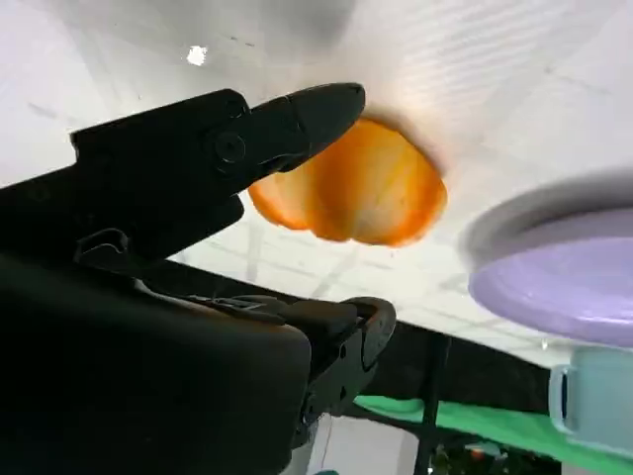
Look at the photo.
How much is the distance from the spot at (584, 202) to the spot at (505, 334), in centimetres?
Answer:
29.8 cm
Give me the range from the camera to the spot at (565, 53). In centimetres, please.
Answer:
12.6 cm
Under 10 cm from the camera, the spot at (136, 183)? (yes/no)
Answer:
Yes
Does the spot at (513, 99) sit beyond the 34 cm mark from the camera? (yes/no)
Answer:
No
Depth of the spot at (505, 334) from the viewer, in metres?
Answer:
0.449 m
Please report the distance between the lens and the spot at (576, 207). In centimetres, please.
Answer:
20.0 cm
